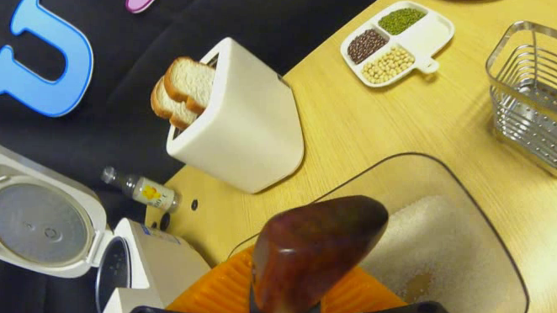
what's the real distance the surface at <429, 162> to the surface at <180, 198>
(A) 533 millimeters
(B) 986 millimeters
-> (A)
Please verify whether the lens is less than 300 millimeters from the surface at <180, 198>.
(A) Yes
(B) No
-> (B)
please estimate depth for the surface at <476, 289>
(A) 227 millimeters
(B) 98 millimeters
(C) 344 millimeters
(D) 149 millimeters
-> (D)
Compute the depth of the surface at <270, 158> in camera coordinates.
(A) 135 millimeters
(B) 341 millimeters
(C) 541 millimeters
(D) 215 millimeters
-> (B)
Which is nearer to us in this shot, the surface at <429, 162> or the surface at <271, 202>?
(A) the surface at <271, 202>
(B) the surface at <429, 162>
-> (B)
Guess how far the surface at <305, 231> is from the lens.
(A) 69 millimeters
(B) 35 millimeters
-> (A)
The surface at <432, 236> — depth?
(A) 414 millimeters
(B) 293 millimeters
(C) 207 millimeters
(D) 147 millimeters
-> (C)
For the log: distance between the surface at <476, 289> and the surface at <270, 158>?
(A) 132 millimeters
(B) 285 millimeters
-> (B)
